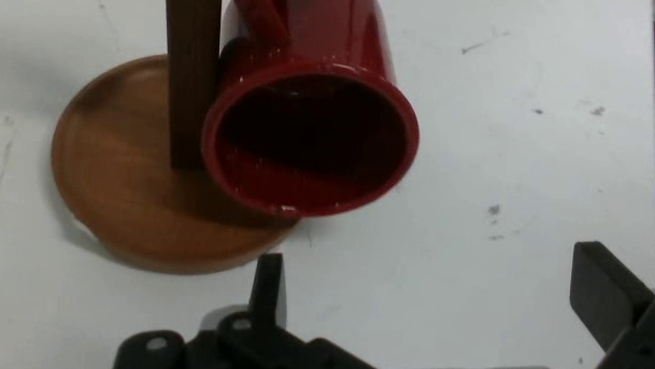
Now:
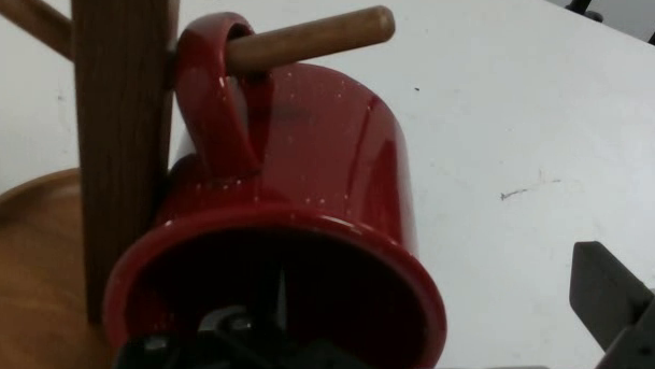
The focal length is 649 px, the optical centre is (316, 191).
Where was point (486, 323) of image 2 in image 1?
[453, 147]
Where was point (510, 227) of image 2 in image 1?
[469, 75]
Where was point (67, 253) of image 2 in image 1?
[143, 122]
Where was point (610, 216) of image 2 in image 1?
[549, 58]
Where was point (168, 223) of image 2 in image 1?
[237, 80]
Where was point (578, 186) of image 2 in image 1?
[523, 37]
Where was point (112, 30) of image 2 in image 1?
out of view
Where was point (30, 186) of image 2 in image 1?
[105, 76]
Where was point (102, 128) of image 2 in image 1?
[183, 23]
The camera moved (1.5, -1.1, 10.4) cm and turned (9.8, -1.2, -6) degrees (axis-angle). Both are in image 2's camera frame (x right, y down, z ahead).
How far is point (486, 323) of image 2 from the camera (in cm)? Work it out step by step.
In image 1: (453, 147)
Lens distortion: small
Corrected for the turn = (453, 147) rotated by (-9.8, 1.2, 6) degrees = (466, 274)
Disparity in y = 274 − 323 = -49 px
Pixels from centre = 274 − 191 = 83 px
Depth = (focal length × move down − pixels from centre × move ahead) / disparity = (649 × (-1.1) − 83 × 10.4) / (-49) = (-713.9 − 863.2) / (-49) = -1577.1 / (-49) = 32.2 cm
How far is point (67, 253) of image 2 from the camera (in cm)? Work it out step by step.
In image 1: (143, 122)
Lens distortion: small
Corrected for the turn = (143, 122) rotated by (-9.8, 1.2, 6) degrees = (161, 216)
Disparity in x = 161 − 67 = 94 px
Pixels from centre = 161 − 316 = -155 px
Depth = (focal length × move right − pixels from centre × move ahead) / disparity = (649 × 1.5 − (-155) × 10.4) / 94 = (973.5 − (-1612)) / 94 = 2585.5 / 94 = 27.5 cm
